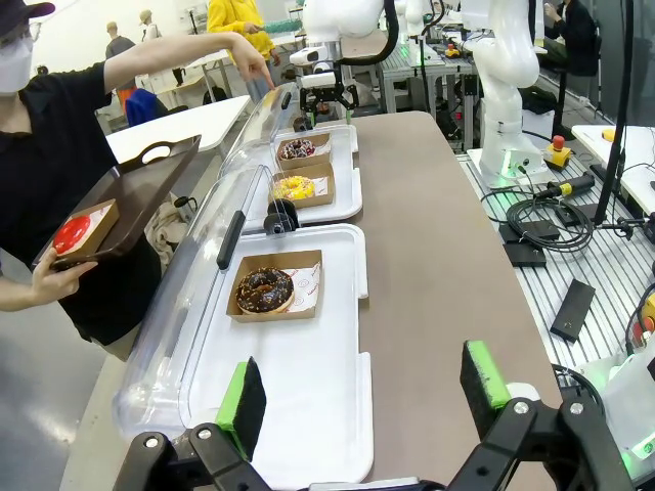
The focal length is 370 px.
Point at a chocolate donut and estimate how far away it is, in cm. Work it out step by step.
Location: (264, 292)
Opposite edges: (236, 291), (293, 291)
Size in the image = 293 - 236 = 57 px
Real size ≈ 9.2 cm
Depth = focal length * real size / size in the image = 370 * 9.2 / 57 = 59.7 cm
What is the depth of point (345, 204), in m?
0.744
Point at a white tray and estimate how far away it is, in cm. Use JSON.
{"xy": [317, 430], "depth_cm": 41.1}
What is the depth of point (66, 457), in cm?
122.2
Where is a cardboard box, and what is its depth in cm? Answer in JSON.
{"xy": [301, 260], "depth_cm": 62.8}
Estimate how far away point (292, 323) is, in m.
0.545
